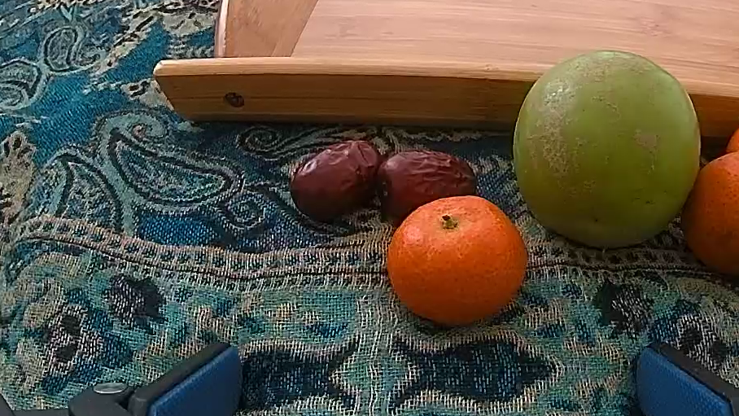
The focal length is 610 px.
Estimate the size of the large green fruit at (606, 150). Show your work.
Actual size ≈ 5.7 cm
Opposite edges: (606, 51), (606, 247)
Apparent size = 247 - 51 = 196 px
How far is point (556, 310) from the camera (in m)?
0.160
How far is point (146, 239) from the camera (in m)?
0.172
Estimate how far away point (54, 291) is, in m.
0.150
